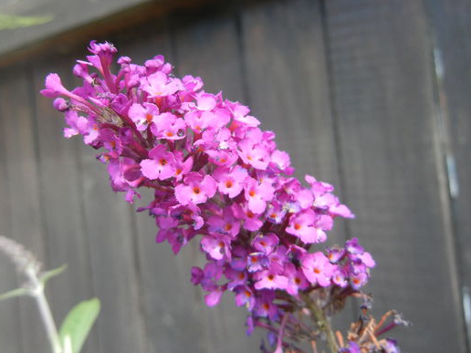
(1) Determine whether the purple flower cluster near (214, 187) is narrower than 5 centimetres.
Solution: yes
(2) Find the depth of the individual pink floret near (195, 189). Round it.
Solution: about 17 centimetres
